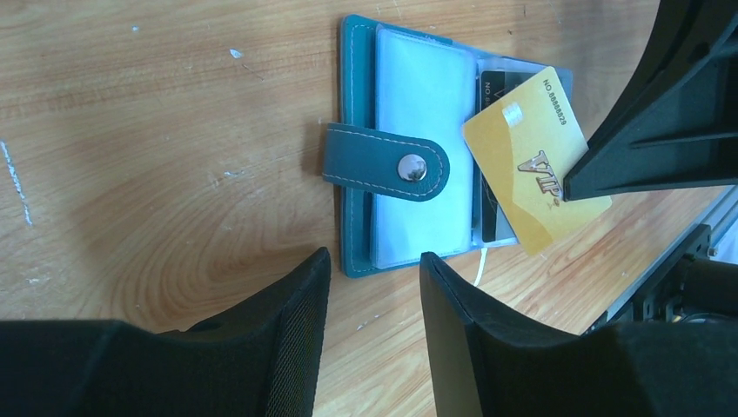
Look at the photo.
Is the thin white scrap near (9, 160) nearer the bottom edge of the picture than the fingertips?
No.
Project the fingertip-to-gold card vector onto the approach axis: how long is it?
66 mm.
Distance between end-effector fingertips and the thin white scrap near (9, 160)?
113 mm.
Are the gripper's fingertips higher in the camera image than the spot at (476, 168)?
No.
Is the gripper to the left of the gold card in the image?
Yes.
